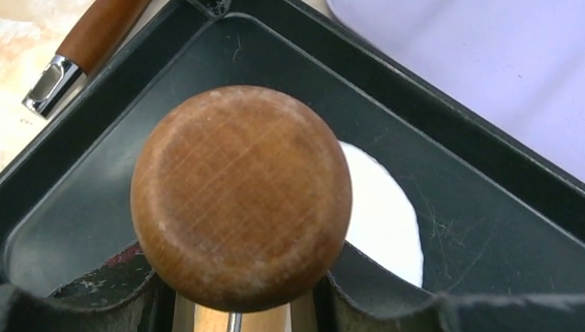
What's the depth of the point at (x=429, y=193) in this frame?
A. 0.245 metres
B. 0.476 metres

A. 0.245 metres

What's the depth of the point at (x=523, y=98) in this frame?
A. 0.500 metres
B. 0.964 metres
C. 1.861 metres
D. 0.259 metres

D. 0.259 metres

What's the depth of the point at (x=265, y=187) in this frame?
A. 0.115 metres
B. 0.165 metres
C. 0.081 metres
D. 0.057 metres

C. 0.081 metres

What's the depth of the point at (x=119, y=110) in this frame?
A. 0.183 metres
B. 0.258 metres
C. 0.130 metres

B. 0.258 metres

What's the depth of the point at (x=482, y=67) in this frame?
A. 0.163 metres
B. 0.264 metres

B. 0.264 metres

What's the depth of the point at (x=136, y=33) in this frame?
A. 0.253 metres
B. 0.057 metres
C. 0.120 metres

A. 0.253 metres

